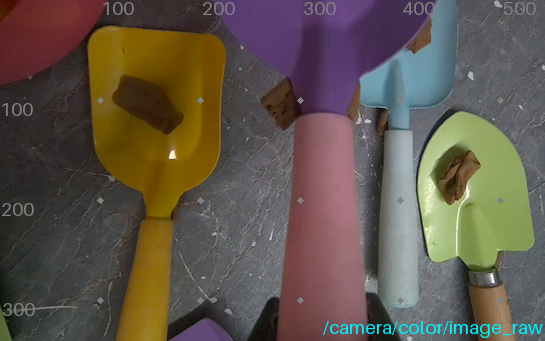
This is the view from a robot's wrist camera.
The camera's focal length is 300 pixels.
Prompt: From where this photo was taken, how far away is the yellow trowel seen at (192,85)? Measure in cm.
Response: 18.4 centimeters

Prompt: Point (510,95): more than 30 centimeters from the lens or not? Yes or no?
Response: No

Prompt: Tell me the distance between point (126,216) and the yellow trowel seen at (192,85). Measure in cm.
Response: 8.4 centimeters

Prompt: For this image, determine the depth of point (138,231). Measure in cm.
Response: 20.2 centimeters

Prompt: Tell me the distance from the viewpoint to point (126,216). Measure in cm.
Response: 20.1 centimeters

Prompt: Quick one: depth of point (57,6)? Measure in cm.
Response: 16.2 centimeters

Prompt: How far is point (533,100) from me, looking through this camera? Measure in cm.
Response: 18.4 centimeters

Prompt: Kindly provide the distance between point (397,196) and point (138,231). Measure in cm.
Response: 16.0 centimeters

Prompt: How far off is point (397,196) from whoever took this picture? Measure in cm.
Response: 17.6 centimeters

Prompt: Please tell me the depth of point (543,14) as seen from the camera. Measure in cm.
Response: 17.6 centimeters

